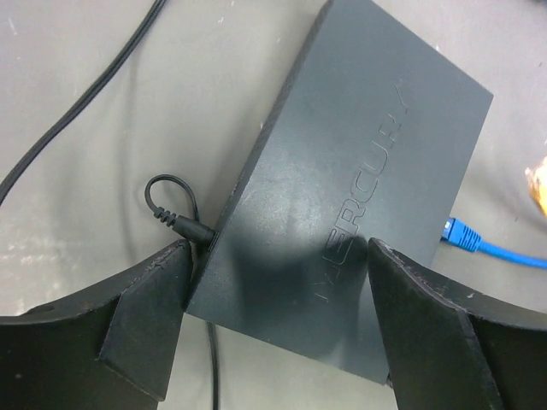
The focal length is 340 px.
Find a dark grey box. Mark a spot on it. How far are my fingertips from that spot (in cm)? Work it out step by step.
Where the fingertips would meet: pixel (280, 248), depth ≈ 14.9 cm
Dark grey box: pixel (361, 154), depth ≈ 15.1 cm
Ahead = object depth - fingertip depth = 15.1 - 14.9 = 0.2 cm
Right of the fingertips ≈ 3.7 cm
Down from the fingertips ≈ -4.2 cm
Total distance = √(ahead² + right² + down²) = √(0.2² + 3.7² + (-4.2)²) = 5.6 cm
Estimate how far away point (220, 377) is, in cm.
15.8
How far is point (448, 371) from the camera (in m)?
0.076
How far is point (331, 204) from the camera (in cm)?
14.7
